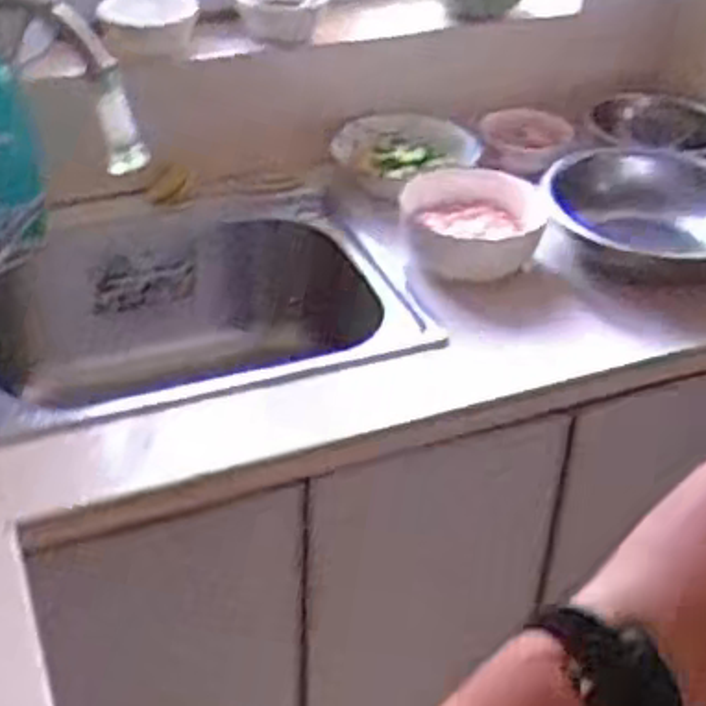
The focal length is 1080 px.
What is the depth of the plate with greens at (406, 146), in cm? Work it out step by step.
Edges: (329, 146), (482, 146)
True size ≈ 21.7 cm
Size in pixels = 482 - 329 = 153 px
Distance from the camera = focal length · true size / size in pixels = 1080 · 21.7 / 153 = 153.2 cm
